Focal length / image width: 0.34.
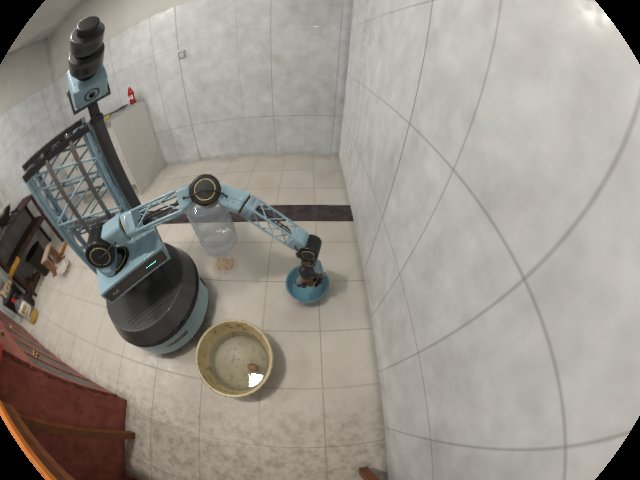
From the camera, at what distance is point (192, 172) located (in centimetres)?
201.1

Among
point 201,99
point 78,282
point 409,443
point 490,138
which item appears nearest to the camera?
point 490,138

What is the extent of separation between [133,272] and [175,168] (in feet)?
6.536

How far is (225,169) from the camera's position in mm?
2032

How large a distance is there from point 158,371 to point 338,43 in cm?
267.4

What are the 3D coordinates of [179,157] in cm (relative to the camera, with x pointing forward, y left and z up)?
(209.7, 165.3, 97.0)

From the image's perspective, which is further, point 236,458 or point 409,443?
point 236,458

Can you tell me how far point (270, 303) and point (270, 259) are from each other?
30.0cm

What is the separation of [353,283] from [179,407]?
47.32 inches

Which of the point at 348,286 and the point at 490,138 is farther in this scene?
the point at 348,286

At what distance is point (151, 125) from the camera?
67.59 inches

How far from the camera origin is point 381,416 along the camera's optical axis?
2.532ft

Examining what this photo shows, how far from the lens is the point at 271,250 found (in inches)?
54.78

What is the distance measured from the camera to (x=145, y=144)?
1.689 meters

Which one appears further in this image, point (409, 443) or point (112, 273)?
point (112, 273)

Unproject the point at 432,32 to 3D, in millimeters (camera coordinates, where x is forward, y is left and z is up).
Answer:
(365, -320, 590)

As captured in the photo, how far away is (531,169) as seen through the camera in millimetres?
217

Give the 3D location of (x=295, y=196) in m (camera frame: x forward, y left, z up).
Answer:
(1.760, 0.199, 0.354)

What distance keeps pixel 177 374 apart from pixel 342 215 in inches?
59.19

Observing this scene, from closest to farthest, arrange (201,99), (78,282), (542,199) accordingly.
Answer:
(542,199) → (78,282) → (201,99)

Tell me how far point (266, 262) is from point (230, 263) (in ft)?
0.766

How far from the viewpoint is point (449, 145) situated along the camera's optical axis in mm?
439

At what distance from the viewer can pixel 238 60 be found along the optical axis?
1.411 m
